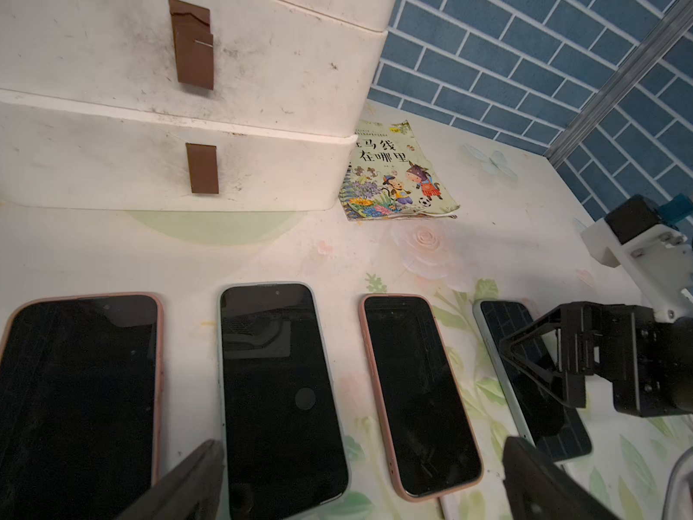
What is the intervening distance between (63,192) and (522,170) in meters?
0.67

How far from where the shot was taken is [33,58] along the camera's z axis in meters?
0.18

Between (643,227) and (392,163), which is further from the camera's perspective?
(392,163)

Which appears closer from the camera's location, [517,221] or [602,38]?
[517,221]

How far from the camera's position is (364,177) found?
37.5cm

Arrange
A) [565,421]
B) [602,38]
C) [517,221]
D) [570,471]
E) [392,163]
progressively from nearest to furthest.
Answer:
[570,471], [565,421], [392,163], [517,221], [602,38]

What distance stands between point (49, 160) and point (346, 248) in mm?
222

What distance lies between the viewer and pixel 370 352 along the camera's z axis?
0.765 ft

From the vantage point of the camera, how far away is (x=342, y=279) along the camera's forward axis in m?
0.27

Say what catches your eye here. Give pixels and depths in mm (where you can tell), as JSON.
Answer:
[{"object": "pink-cased phone", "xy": [421, 396], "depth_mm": 222}, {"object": "white charging cable", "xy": [445, 506]}, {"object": "pale-cased phone", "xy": [279, 386], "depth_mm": 196}]

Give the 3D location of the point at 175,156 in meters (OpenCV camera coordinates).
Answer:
(-0.127, -0.072, 0.231)

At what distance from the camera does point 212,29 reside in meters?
0.19

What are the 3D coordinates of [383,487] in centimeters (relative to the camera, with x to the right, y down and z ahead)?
(2.5, 14.2, 18.5)

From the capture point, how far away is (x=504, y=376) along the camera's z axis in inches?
10.24

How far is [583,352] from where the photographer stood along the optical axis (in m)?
0.19

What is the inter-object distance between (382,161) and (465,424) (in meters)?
0.32

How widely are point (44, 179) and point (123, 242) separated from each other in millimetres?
58

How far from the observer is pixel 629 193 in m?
0.57
